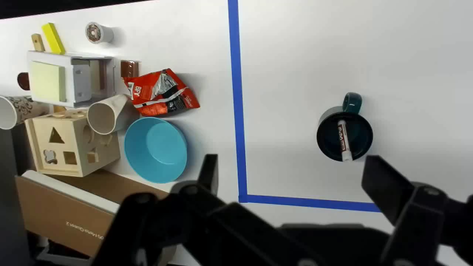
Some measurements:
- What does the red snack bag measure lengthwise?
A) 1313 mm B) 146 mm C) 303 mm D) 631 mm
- B)
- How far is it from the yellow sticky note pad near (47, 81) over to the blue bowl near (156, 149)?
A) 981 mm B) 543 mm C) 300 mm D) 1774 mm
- C)
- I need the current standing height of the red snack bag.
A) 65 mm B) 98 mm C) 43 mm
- A)
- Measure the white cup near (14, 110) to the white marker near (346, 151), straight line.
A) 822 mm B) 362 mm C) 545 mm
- A)
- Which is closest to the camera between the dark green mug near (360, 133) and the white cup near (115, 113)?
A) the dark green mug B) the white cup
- A)
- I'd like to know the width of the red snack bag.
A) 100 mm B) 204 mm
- A)
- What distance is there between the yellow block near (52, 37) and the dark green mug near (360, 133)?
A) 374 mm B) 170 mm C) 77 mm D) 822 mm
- D)
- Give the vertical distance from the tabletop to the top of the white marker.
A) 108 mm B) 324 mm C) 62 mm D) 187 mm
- A)
